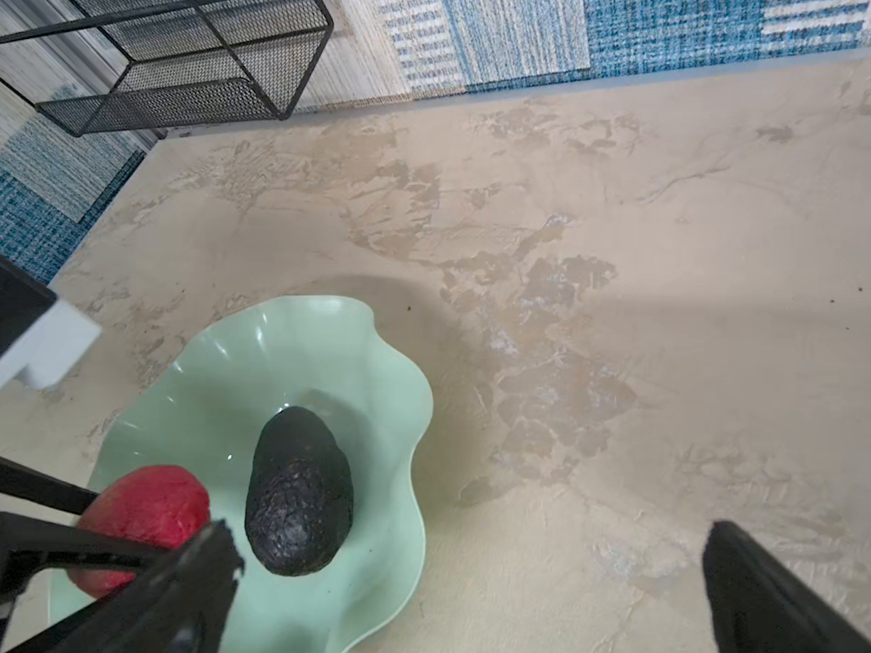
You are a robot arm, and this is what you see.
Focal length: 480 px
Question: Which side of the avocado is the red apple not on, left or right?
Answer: Right.

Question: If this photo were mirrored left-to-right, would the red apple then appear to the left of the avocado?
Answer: No.

